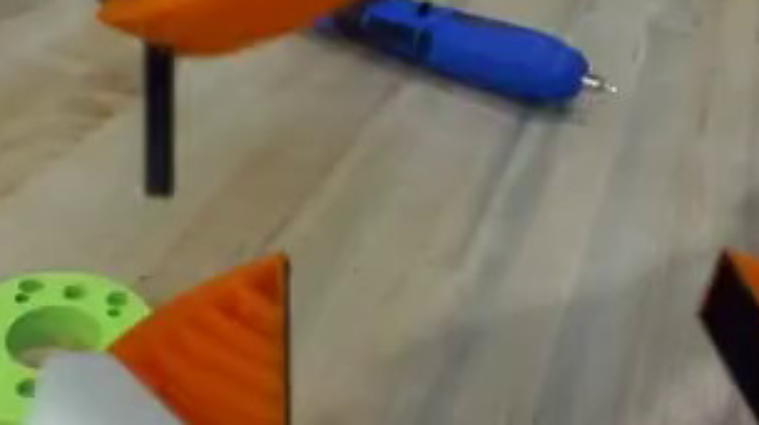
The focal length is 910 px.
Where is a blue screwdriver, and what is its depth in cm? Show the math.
Position in the image: (488, 53)
Endpoints: (457, 79), (475, 15)
Size in the image = √((475 − 457)² + (79 − 15)²) = 66 px
Physical size ≈ 4.5 cm
Depth = focal length × physical size ÷ size in the image = 910 × 4.5 ÷ 66 = 62.0 cm
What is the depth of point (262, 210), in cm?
48.8
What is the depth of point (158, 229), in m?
0.465
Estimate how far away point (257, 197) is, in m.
0.496
